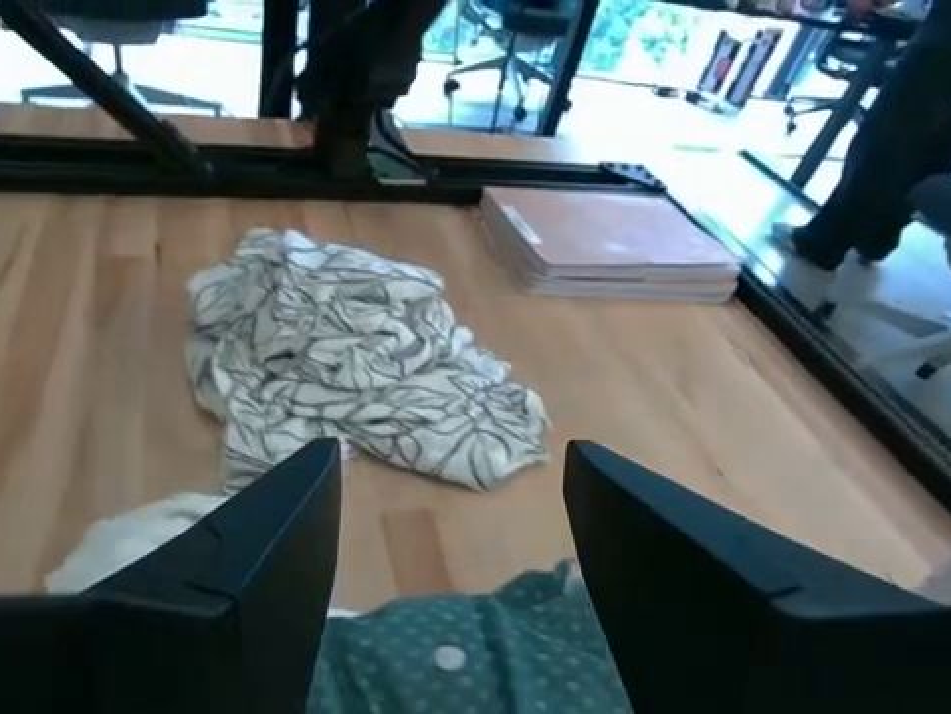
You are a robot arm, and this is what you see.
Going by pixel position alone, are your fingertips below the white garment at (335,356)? Yes
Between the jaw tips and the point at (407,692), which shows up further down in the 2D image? The point at (407,692)
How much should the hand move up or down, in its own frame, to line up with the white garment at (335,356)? 8 centimetres down
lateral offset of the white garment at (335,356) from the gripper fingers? 5 centimetres to the left
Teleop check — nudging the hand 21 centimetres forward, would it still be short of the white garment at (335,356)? Yes
